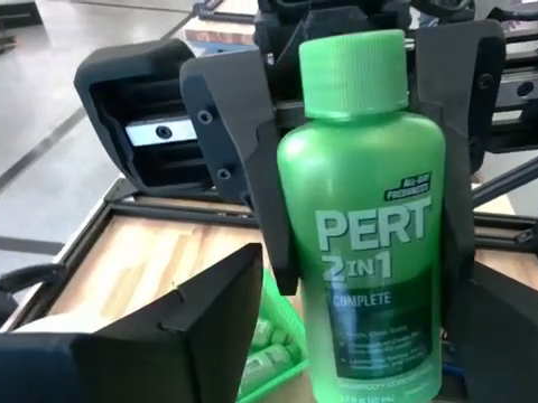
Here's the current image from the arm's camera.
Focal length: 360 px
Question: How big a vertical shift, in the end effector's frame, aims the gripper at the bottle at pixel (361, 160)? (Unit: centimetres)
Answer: 3.9 cm up

